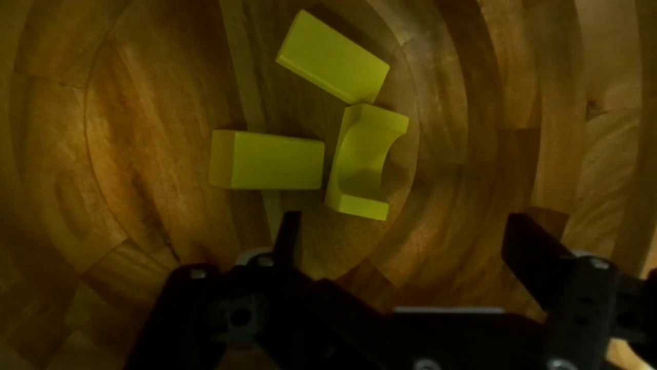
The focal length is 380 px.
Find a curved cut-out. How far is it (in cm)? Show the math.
Location: (354, 160)
Edges: (353, 215), (379, 107)
Size in the image = √((379 - 353)² + (215 - 107)²) = 111 px
True size ≈ 6.0 cm
Depth = focal length · true size / size in the image = 380 · 6.0 / 111 = 20.5 cm
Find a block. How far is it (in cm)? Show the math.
Location: (334, 59)
Edges: (287, 34), (380, 88)
Size in the image = √((380 - 287)² + (88 - 34)²) = 108 px
True size ≈ 6.0 cm
Depth = focal length · true size / size in the image = 380 · 6.0 / 108 = 21.1 cm
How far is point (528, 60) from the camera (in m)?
0.194
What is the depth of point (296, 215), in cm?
14.7
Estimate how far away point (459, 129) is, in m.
0.233
